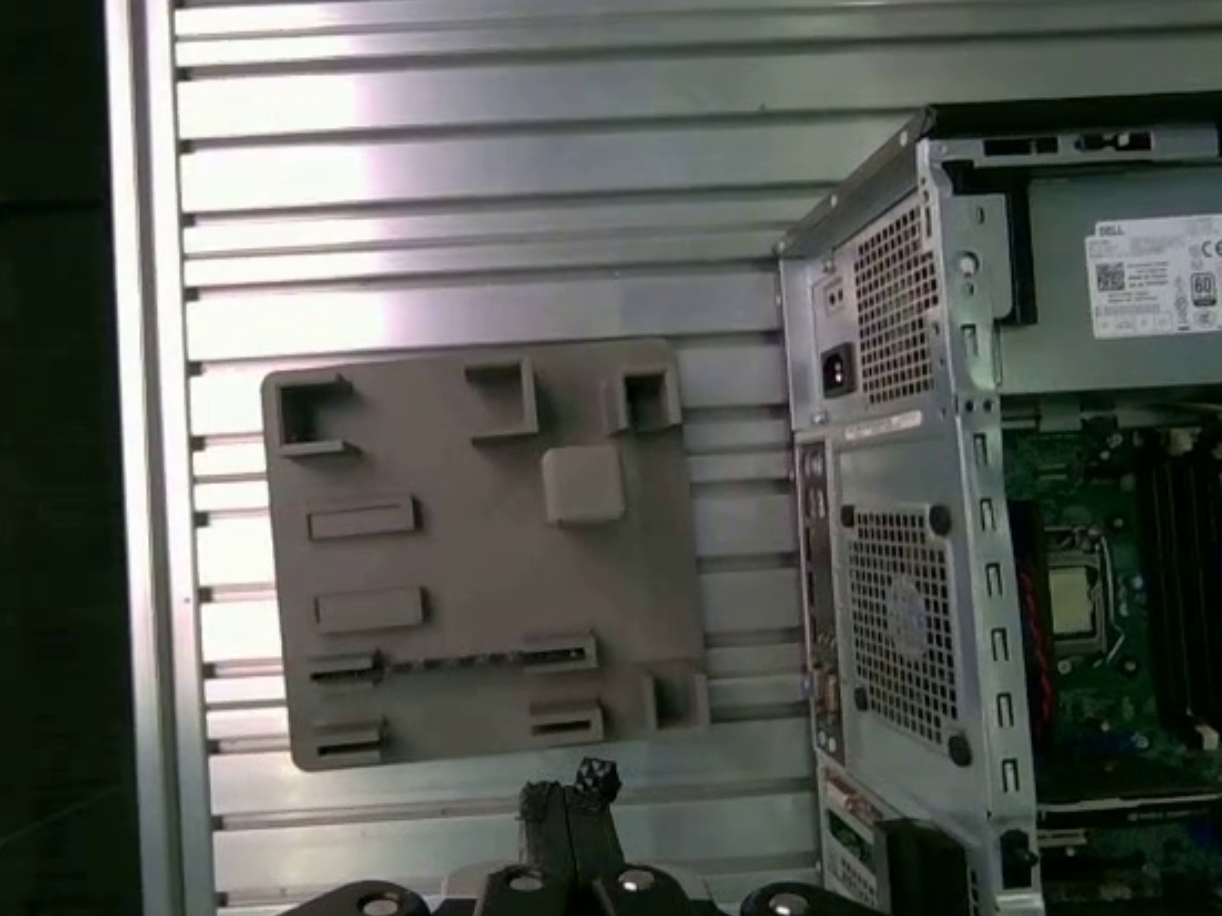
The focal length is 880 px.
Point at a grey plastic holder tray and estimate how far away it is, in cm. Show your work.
Position in the image: (484, 531)
Edge pixels: (277, 571), (692, 533)
Size in the image = √((692 − 277)² + (571 − 533)²) = 417 px
True size ≈ 21.6 cm
Depth = focal length × true size ÷ size in the image = 880 × 21.6 ÷ 417 = 45.6 cm
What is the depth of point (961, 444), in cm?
29.5
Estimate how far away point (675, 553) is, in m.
0.459
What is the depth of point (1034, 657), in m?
0.301
